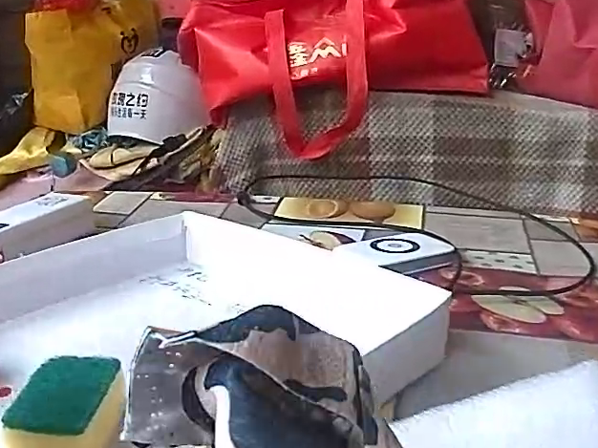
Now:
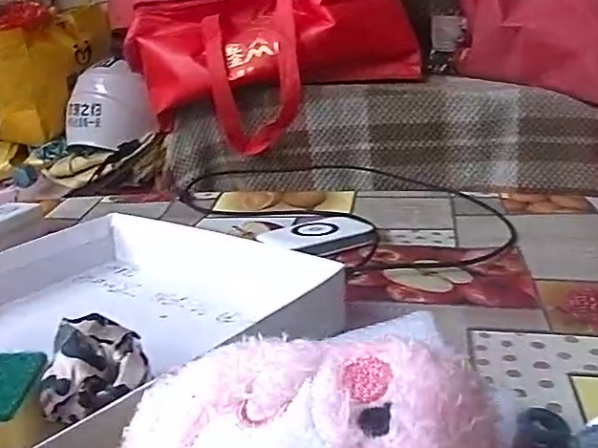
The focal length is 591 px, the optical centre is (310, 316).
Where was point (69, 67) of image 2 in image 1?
[113, 54]
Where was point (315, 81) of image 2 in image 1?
[379, 88]
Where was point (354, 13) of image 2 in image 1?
[424, 20]
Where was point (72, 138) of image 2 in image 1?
[113, 128]
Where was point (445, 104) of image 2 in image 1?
[513, 122]
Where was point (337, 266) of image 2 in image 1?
[448, 293]
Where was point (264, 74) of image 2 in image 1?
[328, 76]
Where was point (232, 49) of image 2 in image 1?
[296, 47]
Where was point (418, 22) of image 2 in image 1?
[484, 34]
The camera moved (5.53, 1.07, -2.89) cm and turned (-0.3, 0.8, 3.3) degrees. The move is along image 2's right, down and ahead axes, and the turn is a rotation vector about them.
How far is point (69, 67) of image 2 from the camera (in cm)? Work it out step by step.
Match in image 1: (113, 54)
Lens distortion: too large to triangulate
Estimated depth ≈ 90.9 cm
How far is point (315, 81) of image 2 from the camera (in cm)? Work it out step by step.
Match in image 1: (379, 88)
Lens distortion: too large to triangulate
Estimated depth ≈ 72.8 cm
